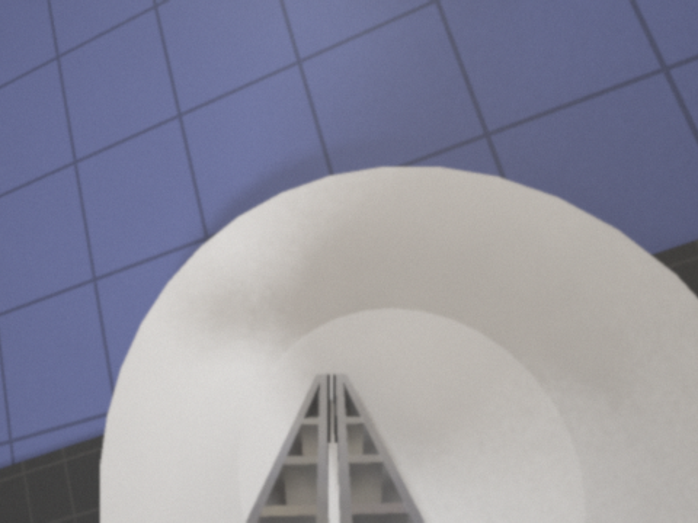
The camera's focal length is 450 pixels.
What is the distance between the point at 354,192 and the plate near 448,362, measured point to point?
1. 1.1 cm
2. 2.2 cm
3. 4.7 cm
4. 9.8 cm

3. 4.7 cm

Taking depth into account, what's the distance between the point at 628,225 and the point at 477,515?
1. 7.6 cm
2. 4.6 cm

1. 7.6 cm

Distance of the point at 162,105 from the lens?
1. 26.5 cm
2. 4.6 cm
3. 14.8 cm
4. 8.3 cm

3. 14.8 cm

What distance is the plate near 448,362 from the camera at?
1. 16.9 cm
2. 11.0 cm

2. 11.0 cm

